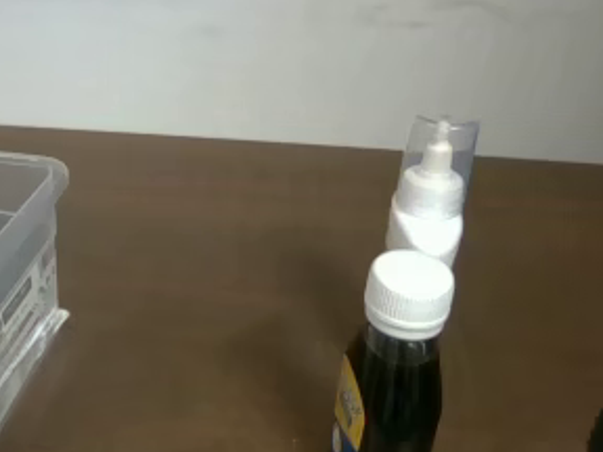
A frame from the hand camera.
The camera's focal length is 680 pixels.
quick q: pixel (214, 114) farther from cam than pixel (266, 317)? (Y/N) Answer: Y
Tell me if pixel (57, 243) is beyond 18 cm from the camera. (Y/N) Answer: Y
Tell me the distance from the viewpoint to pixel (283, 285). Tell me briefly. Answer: 43.6 cm or so.
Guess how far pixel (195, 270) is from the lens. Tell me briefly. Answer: I'd say 44.1 cm.
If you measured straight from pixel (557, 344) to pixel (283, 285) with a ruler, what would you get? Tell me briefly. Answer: Estimated: 16.1 cm.
